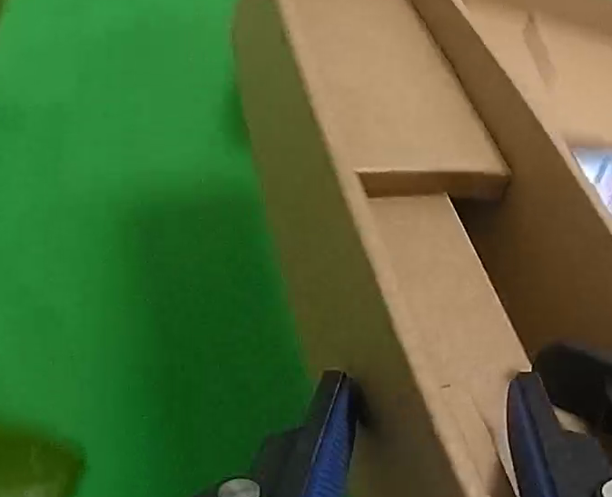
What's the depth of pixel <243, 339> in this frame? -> 0.292 m
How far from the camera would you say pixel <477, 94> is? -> 0.201 m
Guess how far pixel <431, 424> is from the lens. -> 0.096 m
